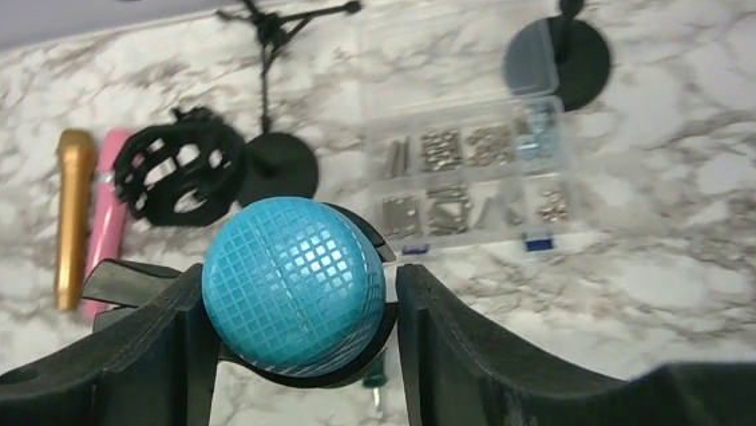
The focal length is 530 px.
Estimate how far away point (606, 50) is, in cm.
54.3
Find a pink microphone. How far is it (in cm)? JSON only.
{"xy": [110, 212], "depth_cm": 64.1}
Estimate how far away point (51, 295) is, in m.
0.672
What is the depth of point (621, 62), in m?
0.552
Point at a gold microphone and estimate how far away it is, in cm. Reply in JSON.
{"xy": [78, 154], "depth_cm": 67.0}
